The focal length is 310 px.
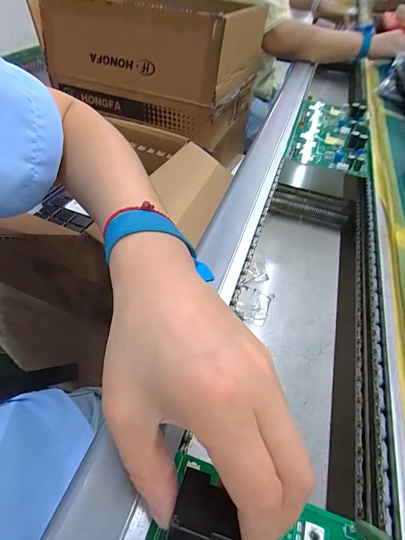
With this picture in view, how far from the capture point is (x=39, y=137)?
8.45 inches

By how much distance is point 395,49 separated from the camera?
2.637ft

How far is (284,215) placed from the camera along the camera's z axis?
53.5 centimetres

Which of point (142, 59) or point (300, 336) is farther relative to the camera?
point (142, 59)

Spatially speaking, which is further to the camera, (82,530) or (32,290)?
(32,290)

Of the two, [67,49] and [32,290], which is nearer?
[32,290]

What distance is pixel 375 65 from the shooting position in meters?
0.859

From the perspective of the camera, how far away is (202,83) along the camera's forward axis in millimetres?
579

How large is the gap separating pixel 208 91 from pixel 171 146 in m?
0.144

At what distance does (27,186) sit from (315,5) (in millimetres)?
1671

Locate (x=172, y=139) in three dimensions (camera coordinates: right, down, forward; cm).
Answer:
(-5.1, -22.1, 53.3)

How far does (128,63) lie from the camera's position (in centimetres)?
61.6

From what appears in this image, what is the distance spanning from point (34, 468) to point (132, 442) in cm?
21.9

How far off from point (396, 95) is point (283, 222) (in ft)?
1.241

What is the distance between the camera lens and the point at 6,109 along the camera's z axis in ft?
0.638

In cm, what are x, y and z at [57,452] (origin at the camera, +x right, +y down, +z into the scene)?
(-14.1, 17.9, 30.6)

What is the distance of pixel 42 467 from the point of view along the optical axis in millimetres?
288

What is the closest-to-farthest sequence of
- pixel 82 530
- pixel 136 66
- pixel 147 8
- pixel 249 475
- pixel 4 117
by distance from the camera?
1. pixel 249 475
2. pixel 82 530
3. pixel 4 117
4. pixel 147 8
5. pixel 136 66

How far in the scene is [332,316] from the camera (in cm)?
39.4

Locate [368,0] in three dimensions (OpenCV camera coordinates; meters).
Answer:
(1.109, -1.807, 2.100)

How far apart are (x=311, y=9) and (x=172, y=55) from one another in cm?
125.2

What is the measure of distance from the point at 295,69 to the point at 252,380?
3.033 ft

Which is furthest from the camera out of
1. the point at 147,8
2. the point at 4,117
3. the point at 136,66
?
the point at 136,66
